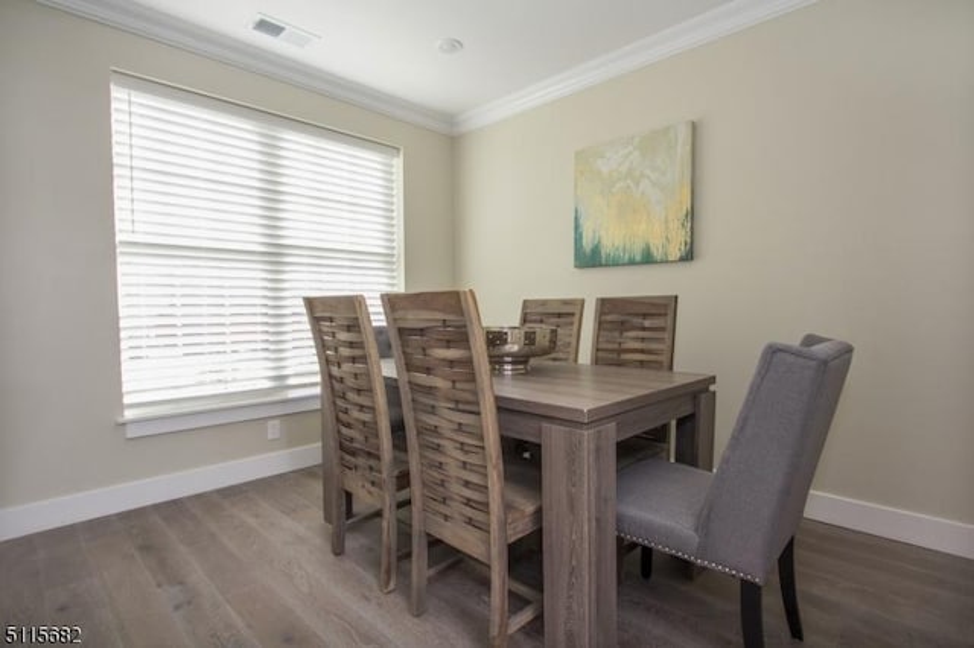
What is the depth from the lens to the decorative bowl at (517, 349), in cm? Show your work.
Edge pixels: (486, 346), (557, 342)
True size parallel to the image plane ≈ 29.3 cm
Apparent size = √((557 - 486)² + (346 - 342)²) = 71 px
Focal length ≈ 500 px
Distance = focal length · true size / apparent size = 500 · 29.3 / 71 = 206.3 cm
